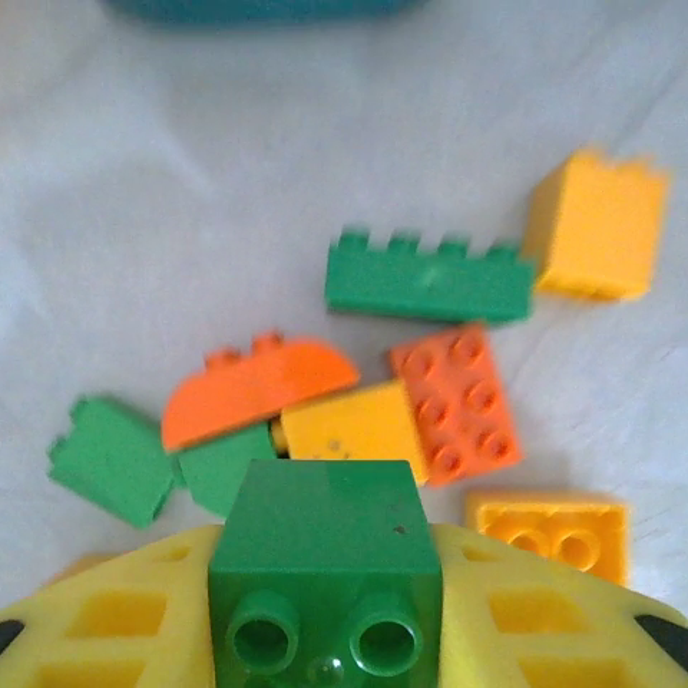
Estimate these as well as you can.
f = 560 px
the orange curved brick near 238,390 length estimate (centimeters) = 5.6
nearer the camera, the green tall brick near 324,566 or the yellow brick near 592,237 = green tall brick
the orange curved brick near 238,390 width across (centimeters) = 2.1
